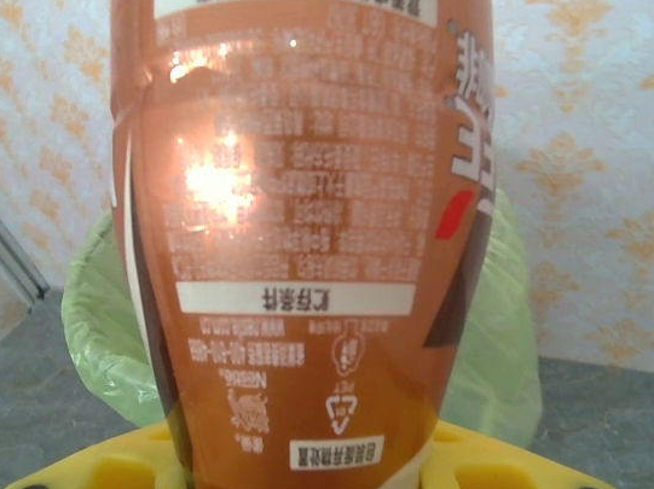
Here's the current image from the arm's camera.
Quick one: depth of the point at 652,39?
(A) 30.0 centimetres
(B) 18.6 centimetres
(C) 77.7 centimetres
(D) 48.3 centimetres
A
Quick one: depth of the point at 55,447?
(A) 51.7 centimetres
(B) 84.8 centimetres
A
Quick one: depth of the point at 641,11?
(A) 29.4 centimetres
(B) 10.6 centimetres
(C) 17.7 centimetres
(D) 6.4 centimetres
A
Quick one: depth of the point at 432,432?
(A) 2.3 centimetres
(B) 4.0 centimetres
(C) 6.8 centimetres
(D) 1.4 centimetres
C
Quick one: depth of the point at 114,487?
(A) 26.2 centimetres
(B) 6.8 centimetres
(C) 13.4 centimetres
B
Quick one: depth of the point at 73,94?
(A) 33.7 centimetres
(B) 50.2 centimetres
B
